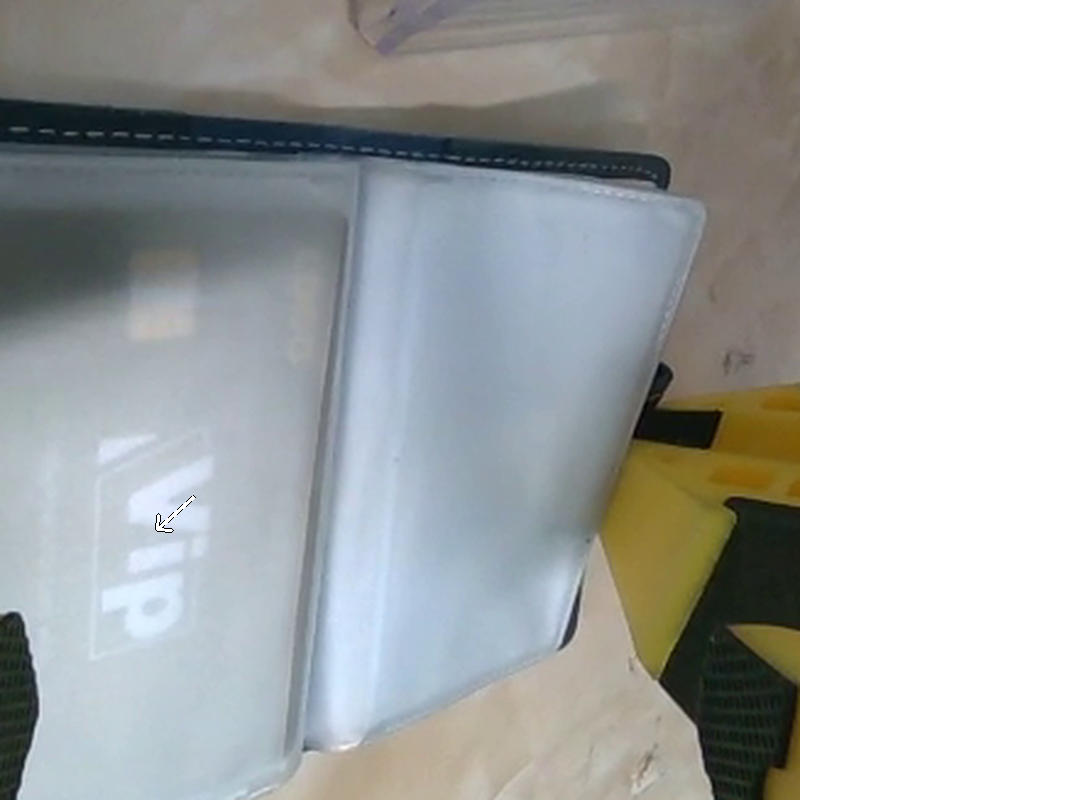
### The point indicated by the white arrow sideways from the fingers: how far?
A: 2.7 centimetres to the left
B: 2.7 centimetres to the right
A: 2.7 centimetres to the left

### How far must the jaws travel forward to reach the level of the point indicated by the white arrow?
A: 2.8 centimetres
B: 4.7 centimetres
A: 2.8 centimetres

